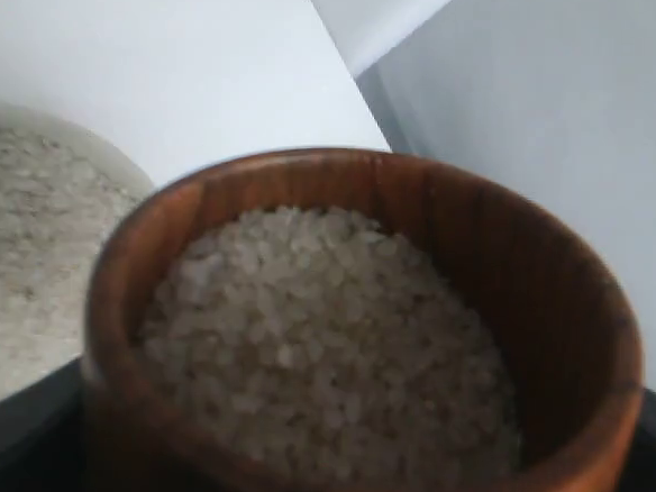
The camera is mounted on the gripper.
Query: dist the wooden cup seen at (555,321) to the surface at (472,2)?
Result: Estimated: 342 mm.
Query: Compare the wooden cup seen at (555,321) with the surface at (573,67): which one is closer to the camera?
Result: The wooden cup seen at (555,321) sits closer.
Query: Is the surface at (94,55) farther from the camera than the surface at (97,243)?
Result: yes
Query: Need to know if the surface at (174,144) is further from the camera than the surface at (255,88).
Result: no
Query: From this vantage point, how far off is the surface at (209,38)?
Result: Roughly 340 mm from the viewpoint.
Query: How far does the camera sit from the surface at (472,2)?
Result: Somewhere near 379 mm.
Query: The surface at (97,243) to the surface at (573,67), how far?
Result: My estimate is 298 mm.
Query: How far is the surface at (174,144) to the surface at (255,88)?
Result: I get 76 mm.
